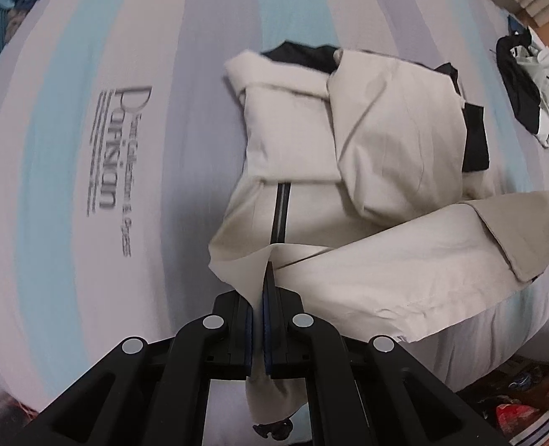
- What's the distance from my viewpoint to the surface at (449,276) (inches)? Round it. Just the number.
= 5
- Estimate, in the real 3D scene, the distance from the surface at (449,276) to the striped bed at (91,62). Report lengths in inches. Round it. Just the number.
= 23
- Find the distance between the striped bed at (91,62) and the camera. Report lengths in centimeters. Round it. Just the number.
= 32
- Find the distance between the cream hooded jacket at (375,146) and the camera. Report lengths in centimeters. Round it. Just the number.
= 30
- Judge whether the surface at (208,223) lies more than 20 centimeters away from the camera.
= Yes.
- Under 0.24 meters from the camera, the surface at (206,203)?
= No.
